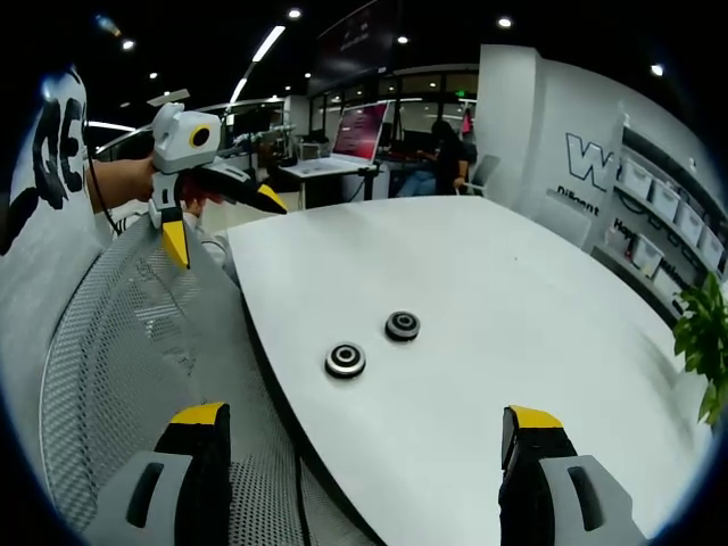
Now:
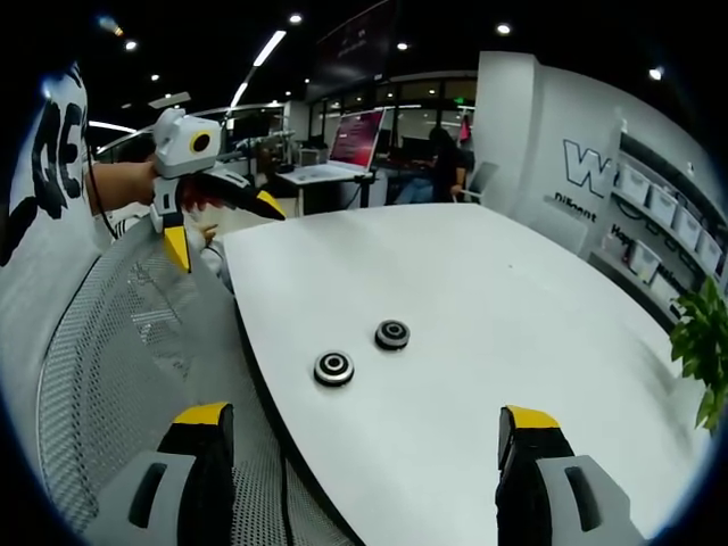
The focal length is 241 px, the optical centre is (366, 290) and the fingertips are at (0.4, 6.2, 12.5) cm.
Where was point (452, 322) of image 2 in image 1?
[460, 314]
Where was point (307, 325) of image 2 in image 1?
[316, 318]
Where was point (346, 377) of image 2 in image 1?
[357, 369]
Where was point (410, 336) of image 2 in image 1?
[420, 327]
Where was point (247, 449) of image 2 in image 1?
[256, 444]
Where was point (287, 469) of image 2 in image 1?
[301, 462]
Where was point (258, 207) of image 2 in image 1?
[259, 201]
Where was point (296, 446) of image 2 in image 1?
[308, 439]
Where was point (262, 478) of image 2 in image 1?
[272, 473]
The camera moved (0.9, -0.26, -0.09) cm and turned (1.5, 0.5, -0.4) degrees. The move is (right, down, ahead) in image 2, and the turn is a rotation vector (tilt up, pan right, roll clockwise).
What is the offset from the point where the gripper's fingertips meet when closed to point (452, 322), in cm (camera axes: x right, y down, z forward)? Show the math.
Same point in image 1: (460, 314)
Lens distortion: small
Corrected for the turn = (460, 314) rotated by (-1.5, -0.5, 0.4) degrees = (458, 321)
Disparity in x = 458 - 452 = 6 px, too small to triangulate
Depth ≈ 35.2 cm
Right of the camera ≈ 13.2 cm
Down from the camera ≈ 4.9 cm
Offset = (right, down, depth) - fingertips = (13.2, 4.9, 35.2) - (0.4, 6.2, 12.5) = (12.8, -1.3, 22.7) cm
If I closed now, would that point be between the fingertips? no
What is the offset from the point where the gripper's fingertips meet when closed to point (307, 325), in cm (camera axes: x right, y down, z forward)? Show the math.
Same point in image 1: (316, 318)
Lens distortion: small
Corrected for the turn = (316, 318) rotated by (-1.5, -0.5, 0.4) degrees = (313, 324)
Disparity in x = 313 - 307 = 6 px, too small to triangulate
Depth ≈ 31.8 cm
Right of the camera ≈ -7.9 cm
Down from the camera ≈ 4.8 cm
Offset = (right, down, depth) - fingertips = (-7.9, 4.8, 31.8) - (0.4, 6.2, 12.5) = (-8.3, -1.4, 19.3) cm
If I closed now, would that point be between the fingertips? no
